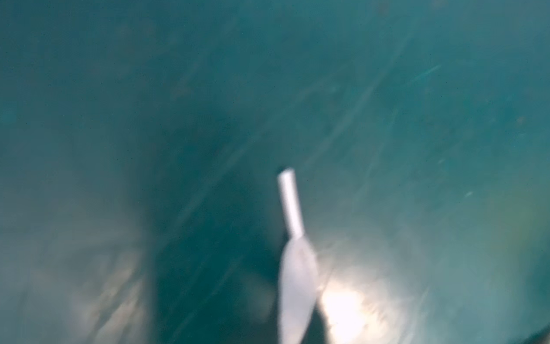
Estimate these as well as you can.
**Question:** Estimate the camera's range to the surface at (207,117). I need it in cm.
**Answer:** The camera is 7.6 cm from the surface at (207,117).

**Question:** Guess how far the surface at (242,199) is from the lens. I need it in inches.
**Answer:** Somewhere near 3.2 in.

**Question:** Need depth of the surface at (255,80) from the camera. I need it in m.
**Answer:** Estimated at 0.076 m.

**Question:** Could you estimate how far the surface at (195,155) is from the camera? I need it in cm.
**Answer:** I'd say 7.7 cm.

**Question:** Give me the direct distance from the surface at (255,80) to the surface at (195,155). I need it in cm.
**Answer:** About 2.3 cm, straight-line.

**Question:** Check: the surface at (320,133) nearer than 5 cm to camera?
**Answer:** no

